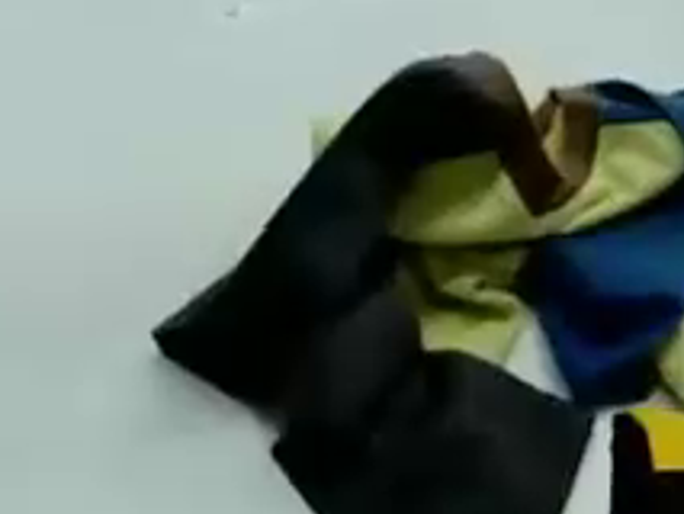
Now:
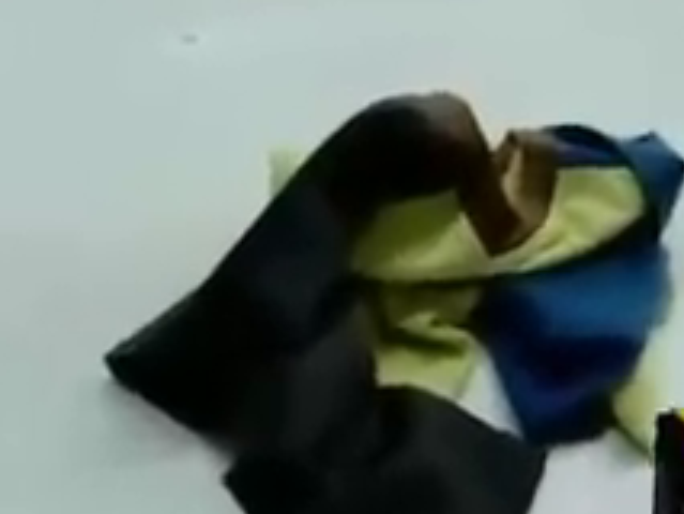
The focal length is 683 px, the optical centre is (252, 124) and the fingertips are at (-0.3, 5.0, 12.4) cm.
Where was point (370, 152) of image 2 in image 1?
[408, 115]
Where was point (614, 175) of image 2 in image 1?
[656, 130]
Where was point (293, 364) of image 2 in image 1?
[338, 332]
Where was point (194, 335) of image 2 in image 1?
[240, 306]
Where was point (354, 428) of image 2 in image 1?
[401, 395]
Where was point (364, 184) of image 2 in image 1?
[403, 148]
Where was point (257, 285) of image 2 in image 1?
[299, 252]
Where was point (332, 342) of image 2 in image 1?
[375, 307]
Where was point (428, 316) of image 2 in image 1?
[473, 279]
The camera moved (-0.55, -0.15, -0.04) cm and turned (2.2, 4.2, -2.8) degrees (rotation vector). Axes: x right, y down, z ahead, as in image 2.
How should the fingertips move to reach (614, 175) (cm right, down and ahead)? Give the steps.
In image 1: (656, 130)
Lens distortion: too large to triangulate
Estimated depth ≈ 27.9 cm
Right of the camera ≈ 16.5 cm
Down from the camera ≈ 2.3 cm
Offset = (right, down, depth) - fingertips = (16.5, 2.3, 27.9) - (-0.3, 5.0, 12.4) = (16.8, -2.7, 15.5) cm
Would closing now pinch that exact spot? no
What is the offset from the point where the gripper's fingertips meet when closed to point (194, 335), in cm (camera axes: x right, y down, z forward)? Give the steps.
In image 1: (240, 306)
Lens distortion: too large to triangulate
Estimated depth ≈ 23.1 cm
Right of the camera ≈ -2.0 cm
Down from the camera ≈ 7.4 cm
Offset = (right, down, depth) - fingertips = (-2.0, 7.4, 23.1) - (-0.3, 5.0, 12.4) = (-1.7, 2.4, 10.7) cm
Would closing now pinch that exact spot? no
